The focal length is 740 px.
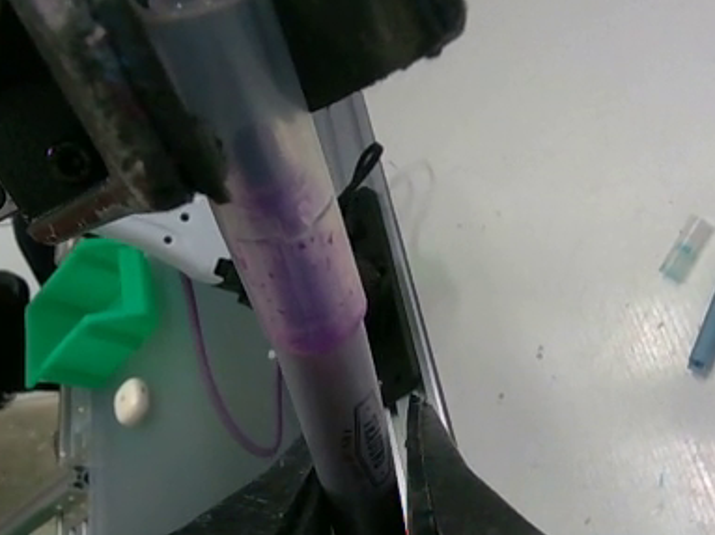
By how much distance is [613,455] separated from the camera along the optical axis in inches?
16.74

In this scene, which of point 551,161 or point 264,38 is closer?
point 264,38

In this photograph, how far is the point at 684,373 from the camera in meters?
0.411

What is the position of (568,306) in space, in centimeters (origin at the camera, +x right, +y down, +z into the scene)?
(14.1, 2.6, 48.3)

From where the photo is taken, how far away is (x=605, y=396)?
1.451ft

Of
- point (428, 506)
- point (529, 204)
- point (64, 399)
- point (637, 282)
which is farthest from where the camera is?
point (64, 399)

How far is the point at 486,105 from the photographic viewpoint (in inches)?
23.67

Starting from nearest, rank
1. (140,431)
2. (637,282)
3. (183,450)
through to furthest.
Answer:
(637,282), (183,450), (140,431)

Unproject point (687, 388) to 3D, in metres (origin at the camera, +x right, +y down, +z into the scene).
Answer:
(0.190, 0.070, 0.406)

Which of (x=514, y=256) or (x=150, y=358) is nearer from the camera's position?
(x=514, y=256)

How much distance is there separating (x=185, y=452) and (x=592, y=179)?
19.01 inches

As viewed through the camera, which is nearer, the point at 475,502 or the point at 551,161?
the point at 475,502

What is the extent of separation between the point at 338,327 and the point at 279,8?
3.5 centimetres

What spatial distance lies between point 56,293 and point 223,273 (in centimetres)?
50.6

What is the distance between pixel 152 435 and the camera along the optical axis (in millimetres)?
801

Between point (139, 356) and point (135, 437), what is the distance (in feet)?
0.321

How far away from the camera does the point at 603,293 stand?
1.532 ft

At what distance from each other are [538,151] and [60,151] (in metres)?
0.473

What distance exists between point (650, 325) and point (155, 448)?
0.550 metres

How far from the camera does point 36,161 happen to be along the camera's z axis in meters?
0.113

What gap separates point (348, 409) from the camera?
3.70 inches

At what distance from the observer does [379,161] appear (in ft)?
2.183

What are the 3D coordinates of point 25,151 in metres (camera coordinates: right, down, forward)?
(-0.049, -0.017, 0.112)
